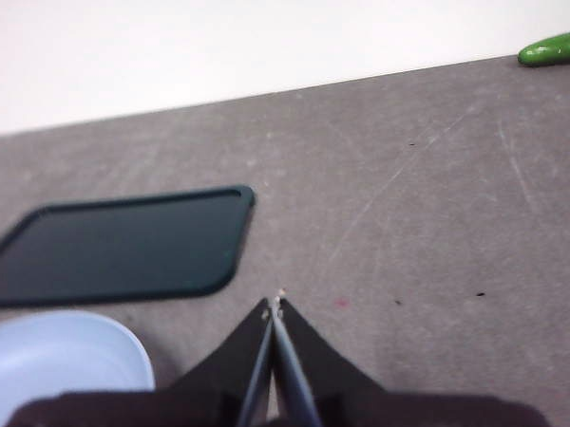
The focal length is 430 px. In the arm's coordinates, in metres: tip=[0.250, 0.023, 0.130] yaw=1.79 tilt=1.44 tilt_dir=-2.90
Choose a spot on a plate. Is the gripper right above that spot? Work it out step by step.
Plate: at (24, 360)
Spot straight below the gripper: below the picture
Offset right in the picture ≈ -0.198 m
Offset up in the picture ≈ 0.117 m
Picture right, in the arm's axes = (cos(yaw), sin(yaw)) = (cos(1.79), sin(1.79)) = (-0.217, 0.976)
Picture up, in the arm's axes = (-sin(yaw), cos(yaw)) = (-0.976, -0.217)
Move = offset right * picture right + offset up * picture up = -0.198 * (-0.217, 0.976) + 0.117 * (-0.976, -0.217) = (-0.071, -0.219) m
Target = tip + move = (0.250, 0.023) + (-0.071, -0.219) = (0.179, -0.196) m
Length of the move = sqrt((-0.071)^2 + (-0.219)^2) = 0.230 m
Lined up (within 0.02 m)? 0.230 >= 0.02, so no
